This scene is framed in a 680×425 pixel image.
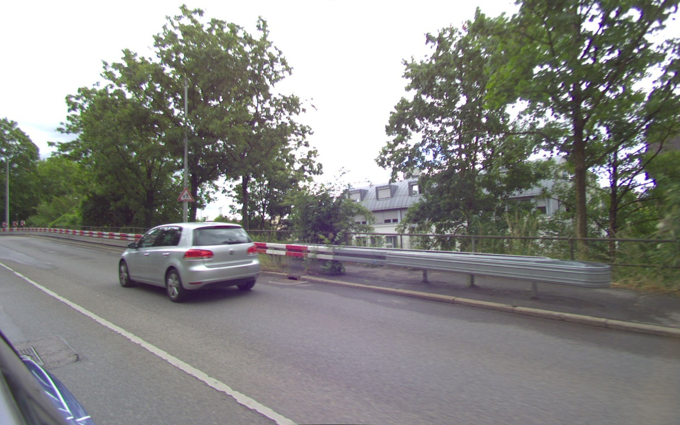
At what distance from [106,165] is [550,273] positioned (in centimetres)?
2741

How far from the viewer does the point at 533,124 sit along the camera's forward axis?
10970 mm

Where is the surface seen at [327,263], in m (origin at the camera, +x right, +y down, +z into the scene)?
(-0.19, 1.32, 9.15)

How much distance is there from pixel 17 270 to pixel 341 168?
1181cm

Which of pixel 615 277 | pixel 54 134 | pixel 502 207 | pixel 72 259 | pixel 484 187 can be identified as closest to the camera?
pixel 615 277

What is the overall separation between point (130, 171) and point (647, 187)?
31524mm

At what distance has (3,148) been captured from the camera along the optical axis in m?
47.9

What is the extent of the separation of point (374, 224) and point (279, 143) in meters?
6.23

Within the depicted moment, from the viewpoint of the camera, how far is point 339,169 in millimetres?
11627

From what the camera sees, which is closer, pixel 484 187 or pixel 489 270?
pixel 489 270

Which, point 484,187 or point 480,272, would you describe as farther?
point 484,187

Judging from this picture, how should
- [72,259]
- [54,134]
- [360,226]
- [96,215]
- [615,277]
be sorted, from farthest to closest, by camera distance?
[96,215]
[54,134]
[72,259]
[360,226]
[615,277]

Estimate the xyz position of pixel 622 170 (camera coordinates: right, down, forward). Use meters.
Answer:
(11.98, -1.64, 14.70)

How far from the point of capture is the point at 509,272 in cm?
620

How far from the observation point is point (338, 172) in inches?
466

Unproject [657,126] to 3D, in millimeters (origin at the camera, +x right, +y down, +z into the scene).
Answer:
(7325, -1857, 8009)

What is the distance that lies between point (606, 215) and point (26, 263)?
24670mm

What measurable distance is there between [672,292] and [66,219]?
45.0m

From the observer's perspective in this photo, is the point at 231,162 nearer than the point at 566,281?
No

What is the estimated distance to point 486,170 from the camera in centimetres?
1956

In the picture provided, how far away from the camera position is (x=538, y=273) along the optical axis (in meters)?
5.78

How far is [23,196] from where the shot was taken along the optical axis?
52.7 metres

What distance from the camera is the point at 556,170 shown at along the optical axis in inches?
697
